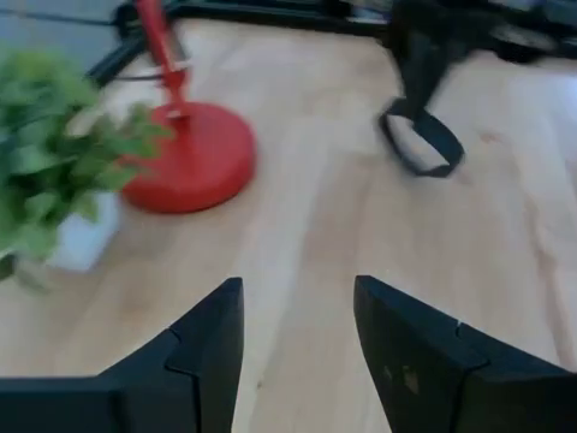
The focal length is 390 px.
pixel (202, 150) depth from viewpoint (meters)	0.364
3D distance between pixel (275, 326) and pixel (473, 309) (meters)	0.145
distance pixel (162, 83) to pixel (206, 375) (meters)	0.324
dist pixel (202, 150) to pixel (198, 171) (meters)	0.027
